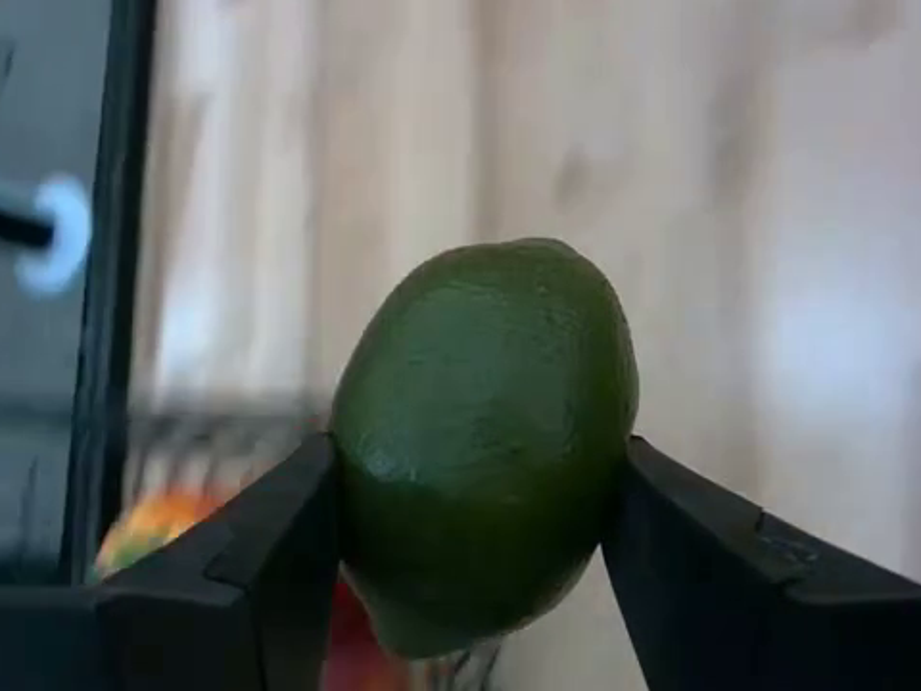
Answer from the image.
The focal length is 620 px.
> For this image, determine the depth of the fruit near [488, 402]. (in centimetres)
8.7 centimetres
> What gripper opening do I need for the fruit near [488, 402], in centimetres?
4.2 centimetres
